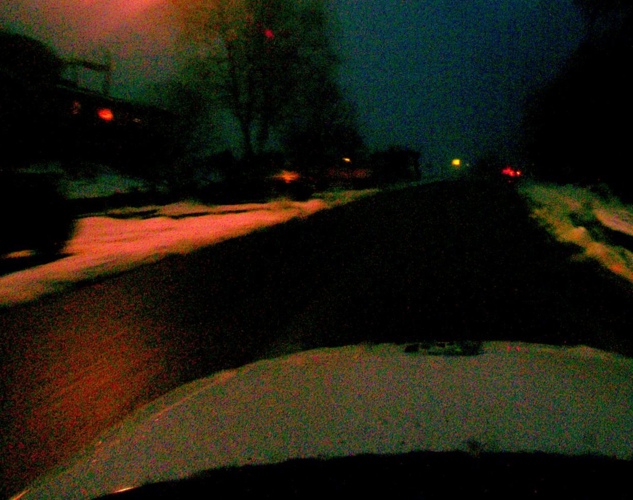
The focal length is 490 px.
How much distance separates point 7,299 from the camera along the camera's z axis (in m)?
6.54

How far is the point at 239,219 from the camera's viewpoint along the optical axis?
13.5 meters

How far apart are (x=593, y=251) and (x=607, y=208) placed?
562 centimetres

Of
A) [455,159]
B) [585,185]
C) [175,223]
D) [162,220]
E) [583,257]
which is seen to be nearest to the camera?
[583,257]

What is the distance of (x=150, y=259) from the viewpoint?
8604 mm

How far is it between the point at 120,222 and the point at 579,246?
40.2 feet

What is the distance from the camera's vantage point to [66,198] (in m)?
9.23

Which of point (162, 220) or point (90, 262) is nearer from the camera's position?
point (90, 262)

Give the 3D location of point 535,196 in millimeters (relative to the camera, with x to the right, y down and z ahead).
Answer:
(8254, -1852, 17158)

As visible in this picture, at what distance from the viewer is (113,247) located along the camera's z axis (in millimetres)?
9825

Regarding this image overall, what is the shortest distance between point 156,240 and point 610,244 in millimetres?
8104

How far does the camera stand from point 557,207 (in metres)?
13.0

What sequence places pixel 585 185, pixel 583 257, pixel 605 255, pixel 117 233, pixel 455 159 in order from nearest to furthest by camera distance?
pixel 605 255
pixel 583 257
pixel 117 233
pixel 585 185
pixel 455 159

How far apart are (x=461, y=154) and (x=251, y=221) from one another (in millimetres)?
52082

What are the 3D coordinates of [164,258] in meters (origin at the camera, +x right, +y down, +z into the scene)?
(-2.26, 0.05, 8.71)

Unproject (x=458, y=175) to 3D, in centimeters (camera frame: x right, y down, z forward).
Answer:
(1830, -915, 6031)

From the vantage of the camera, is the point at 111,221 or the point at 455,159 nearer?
the point at 111,221

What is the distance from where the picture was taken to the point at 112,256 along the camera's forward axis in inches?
342

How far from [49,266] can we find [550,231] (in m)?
8.58

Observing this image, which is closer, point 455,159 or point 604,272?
point 604,272

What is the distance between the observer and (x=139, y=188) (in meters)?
20.4

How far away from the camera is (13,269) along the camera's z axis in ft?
26.1

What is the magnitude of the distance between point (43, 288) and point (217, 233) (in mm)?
4209
